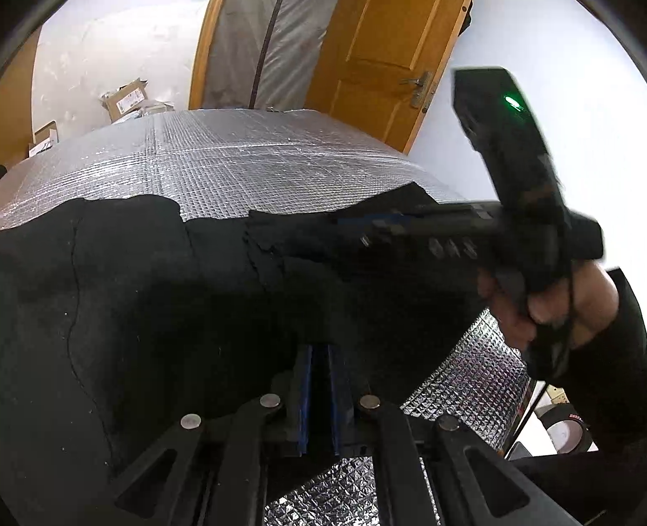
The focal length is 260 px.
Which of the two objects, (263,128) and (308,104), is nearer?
(263,128)

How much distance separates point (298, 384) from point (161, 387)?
5.9 centimetres

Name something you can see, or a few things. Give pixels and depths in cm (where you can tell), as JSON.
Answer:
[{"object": "orange door", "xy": [378, 75], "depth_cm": 97.3}, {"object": "tape roll", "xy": [570, 433]}, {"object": "black garment", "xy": [137, 304], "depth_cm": 9.4}]

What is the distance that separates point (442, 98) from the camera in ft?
2.630

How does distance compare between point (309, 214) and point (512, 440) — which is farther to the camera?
point (309, 214)

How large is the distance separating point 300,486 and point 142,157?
36.2 centimetres

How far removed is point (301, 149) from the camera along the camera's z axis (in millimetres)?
363

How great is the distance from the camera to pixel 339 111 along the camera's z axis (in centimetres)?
128.1

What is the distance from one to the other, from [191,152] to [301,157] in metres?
0.150

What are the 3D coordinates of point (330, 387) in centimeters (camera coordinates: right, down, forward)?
(0.3, 4.3, 8.1)

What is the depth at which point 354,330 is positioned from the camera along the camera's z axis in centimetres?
14.1

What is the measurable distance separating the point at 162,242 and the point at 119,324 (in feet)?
0.172

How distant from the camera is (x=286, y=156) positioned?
1.065ft

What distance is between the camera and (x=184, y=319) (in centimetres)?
10.4

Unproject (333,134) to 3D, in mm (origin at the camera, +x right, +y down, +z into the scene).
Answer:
(22, -267, 485)

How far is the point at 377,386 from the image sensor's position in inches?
4.84

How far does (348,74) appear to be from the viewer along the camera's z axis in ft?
3.778

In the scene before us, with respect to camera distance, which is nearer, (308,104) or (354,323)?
(354,323)
